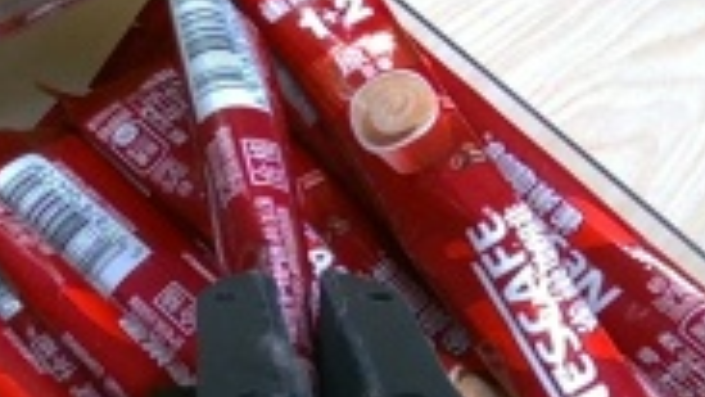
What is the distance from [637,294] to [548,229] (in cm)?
2.0

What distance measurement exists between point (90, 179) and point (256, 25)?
46 mm

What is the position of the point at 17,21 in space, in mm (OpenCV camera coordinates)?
(-55, -29, 134)

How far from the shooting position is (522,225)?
0.151 m

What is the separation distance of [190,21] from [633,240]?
9.4 centimetres

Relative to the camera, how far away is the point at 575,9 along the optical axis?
327 millimetres

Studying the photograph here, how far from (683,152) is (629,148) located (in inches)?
0.67

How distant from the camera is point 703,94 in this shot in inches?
12.07

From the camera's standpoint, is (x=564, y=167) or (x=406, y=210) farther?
(x=564, y=167)

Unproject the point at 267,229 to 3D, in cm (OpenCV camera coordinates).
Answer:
(-1.2, 0.5, 12.1)

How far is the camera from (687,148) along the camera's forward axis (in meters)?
0.289

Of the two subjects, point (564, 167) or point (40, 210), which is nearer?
point (40, 210)

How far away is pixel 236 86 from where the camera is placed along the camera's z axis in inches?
5.61

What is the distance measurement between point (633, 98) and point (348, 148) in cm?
17.1

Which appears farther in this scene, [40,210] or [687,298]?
[687,298]

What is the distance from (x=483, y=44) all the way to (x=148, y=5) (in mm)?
161

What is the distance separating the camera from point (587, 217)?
0.563 feet

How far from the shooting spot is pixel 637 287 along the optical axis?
169 mm

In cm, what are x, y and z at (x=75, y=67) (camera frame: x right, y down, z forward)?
(-5.7, -2.7, 16.8)

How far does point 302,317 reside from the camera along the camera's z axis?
110mm

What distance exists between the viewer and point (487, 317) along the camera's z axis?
0.145 meters
